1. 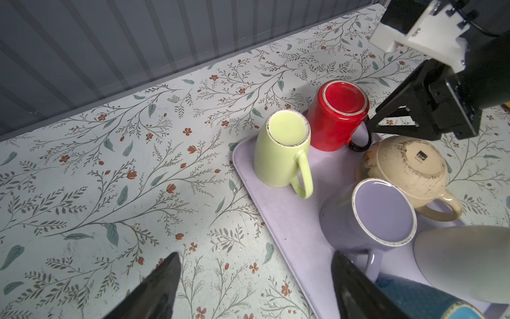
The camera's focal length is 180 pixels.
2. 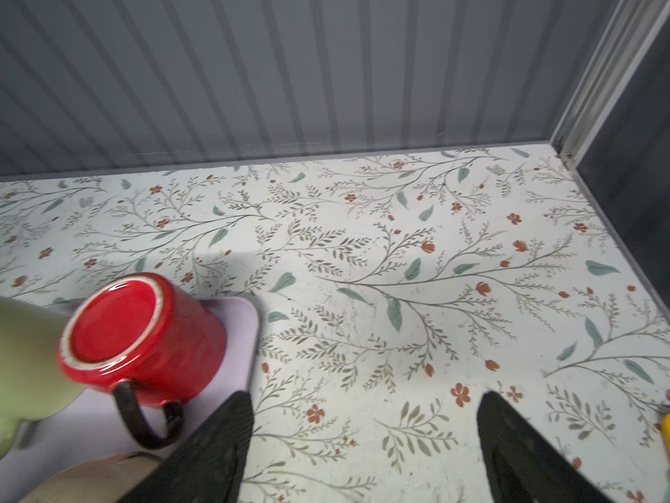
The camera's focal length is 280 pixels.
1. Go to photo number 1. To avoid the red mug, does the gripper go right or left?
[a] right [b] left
[b] left
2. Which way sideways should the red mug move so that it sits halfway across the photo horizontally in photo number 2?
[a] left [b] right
[b] right
